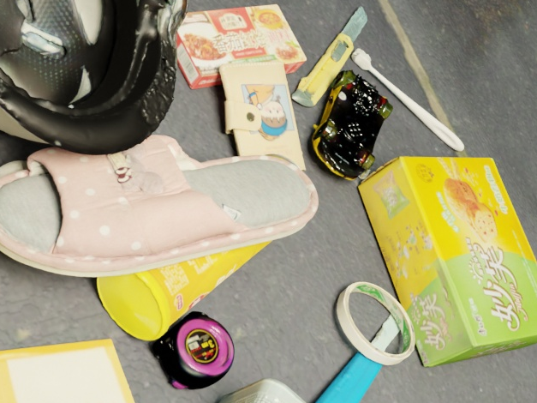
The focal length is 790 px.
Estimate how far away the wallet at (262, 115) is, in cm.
78.2
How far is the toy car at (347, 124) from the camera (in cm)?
84.6
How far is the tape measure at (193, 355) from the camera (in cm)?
63.3
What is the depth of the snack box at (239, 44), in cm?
82.0
